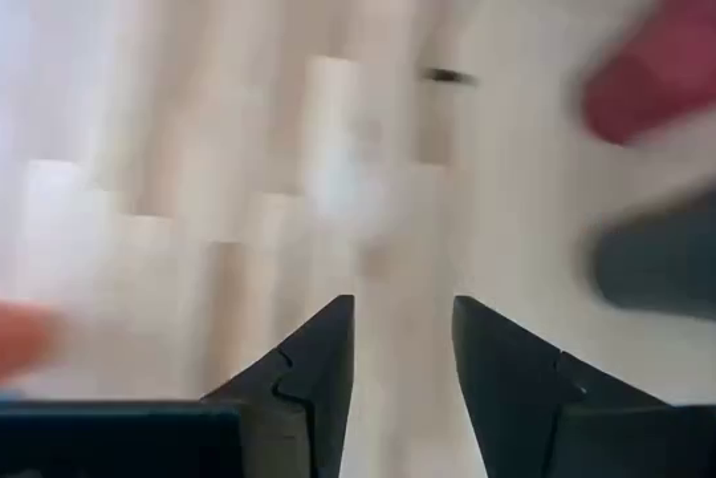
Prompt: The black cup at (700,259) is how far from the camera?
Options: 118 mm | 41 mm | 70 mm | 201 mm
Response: 201 mm

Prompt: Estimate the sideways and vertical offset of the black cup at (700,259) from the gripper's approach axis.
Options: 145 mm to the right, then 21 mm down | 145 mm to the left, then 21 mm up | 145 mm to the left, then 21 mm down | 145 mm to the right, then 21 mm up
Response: 145 mm to the right, then 21 mm down

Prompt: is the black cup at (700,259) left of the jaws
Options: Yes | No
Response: No

